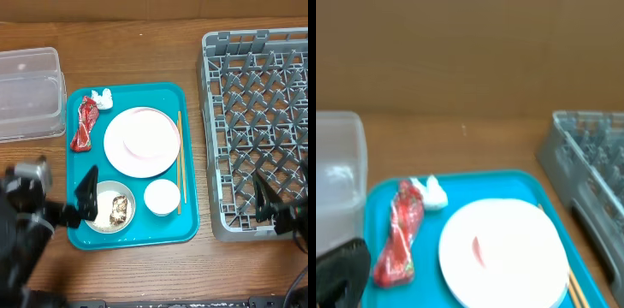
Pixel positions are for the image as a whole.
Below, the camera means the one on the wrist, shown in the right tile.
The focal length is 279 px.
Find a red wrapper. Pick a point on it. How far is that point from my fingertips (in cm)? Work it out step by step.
Where the fingertips would meet: pixel (500, 253), depth ≈ 9.5 cm
Red wrapper: pixel (401, 235), depth ≈ 36.7 cm
Ahead = object depth - fingertip depth = 36.7 - 9.5 = 27.2 cm
Right of the fingertips ≈ -13.4 cm
Down from the fingertips ≈ 7.3 cm
Total distance = sqrt(ahead^2 + right^2 + down^2) = sqrt(27.2^2 + (-13.4)^2 + 7.3^2) = 31.2 cm
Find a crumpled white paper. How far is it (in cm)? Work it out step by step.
Position in the image: (432, 192)
Opposite edges: (422, 195), (441, 185)
Apparent size = sqrt((441 - 422)^2 + (195 - 185)^2) = 21 px
Actual size ≈ 3.3 cm
Distance = focal length * actual size / apparent size = 279 * 3.3 / 21 = 43.8 cm
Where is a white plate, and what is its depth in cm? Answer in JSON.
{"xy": [511, 231], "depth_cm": 42.9}
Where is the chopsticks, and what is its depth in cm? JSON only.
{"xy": [575, 289], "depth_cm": 40.1}
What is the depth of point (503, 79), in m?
0.639
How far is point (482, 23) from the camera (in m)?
0.542
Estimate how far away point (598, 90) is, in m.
0.730
